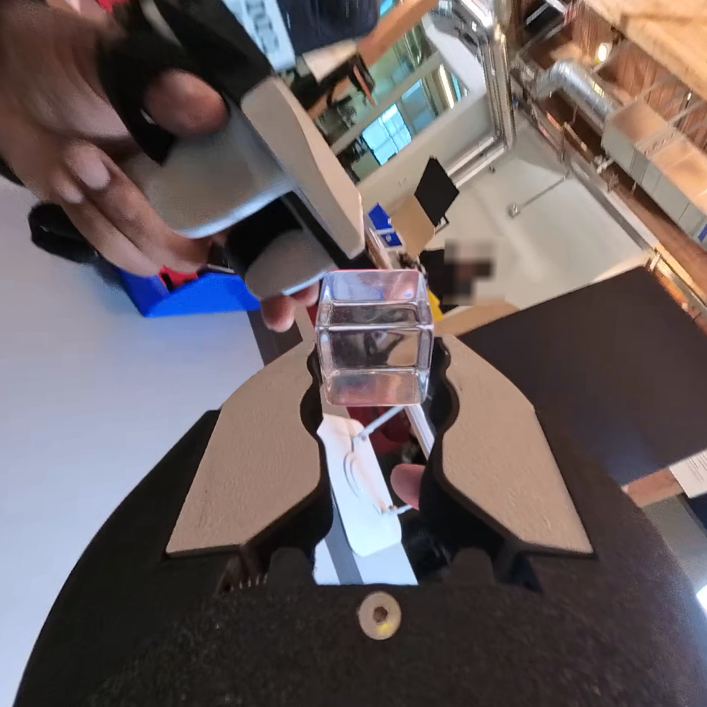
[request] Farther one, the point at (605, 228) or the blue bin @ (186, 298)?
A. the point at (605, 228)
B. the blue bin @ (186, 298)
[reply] A
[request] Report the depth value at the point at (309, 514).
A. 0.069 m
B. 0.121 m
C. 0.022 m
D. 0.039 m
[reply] A
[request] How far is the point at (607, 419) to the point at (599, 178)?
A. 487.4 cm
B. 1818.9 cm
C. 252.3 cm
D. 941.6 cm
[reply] A
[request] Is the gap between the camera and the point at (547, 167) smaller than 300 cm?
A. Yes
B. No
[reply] B
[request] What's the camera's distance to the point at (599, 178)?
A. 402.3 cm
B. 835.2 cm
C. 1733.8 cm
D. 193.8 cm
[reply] A
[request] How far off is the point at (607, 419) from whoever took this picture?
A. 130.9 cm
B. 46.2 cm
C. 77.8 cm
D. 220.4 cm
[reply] B
